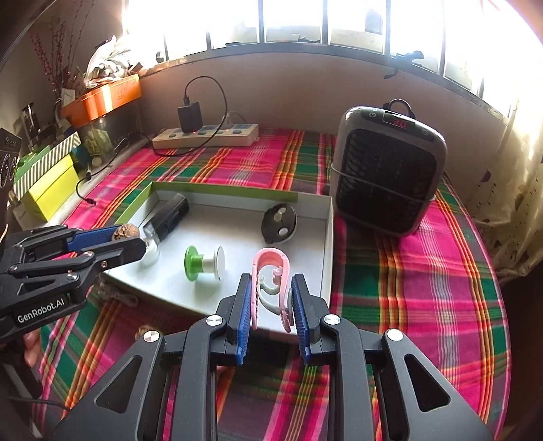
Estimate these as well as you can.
The real width of the black disc is roughly 0.038 metres.
The camera's distance to the black disc comes out to 0.211 metres.
Comparing the power strip and the green-and-white spool, the more distant object is the power strip.
